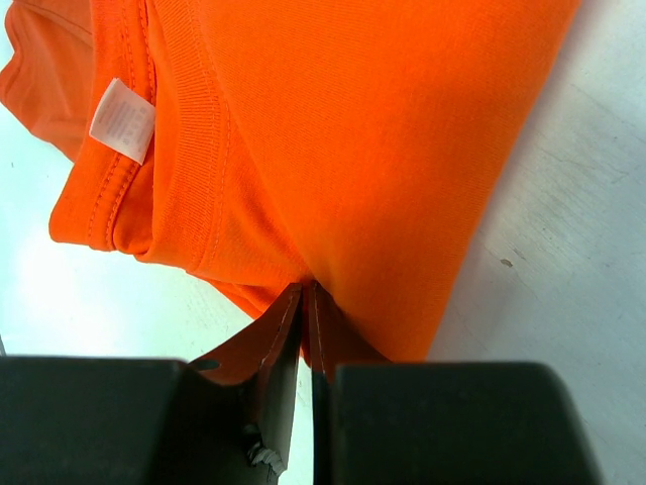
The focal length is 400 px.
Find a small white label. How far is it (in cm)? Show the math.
Position in the image: (122, 125)
Endpoints: (112, 148), (140, 97)
Apparent size = √((140 − 112)² + (148 − 97)²) = 58 px
Real size ≈ 2.5 cm
Distance from the camera = focal length × real size / apparent size = 400 × 2.5 / 58 = 17.2 cm
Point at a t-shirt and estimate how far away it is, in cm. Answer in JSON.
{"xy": [333, 138], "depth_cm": 11.7}
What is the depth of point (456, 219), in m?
0.111
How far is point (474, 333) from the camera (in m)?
0.118
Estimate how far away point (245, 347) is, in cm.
8.5
